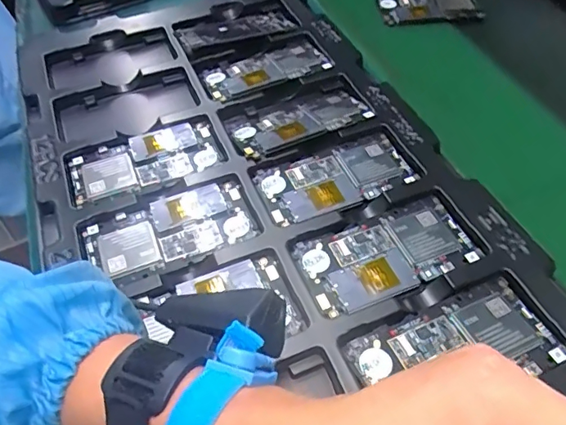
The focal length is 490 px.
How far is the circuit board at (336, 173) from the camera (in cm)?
41.1
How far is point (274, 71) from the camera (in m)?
0.503
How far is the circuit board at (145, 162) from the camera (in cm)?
43.5
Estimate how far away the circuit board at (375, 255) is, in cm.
36.2
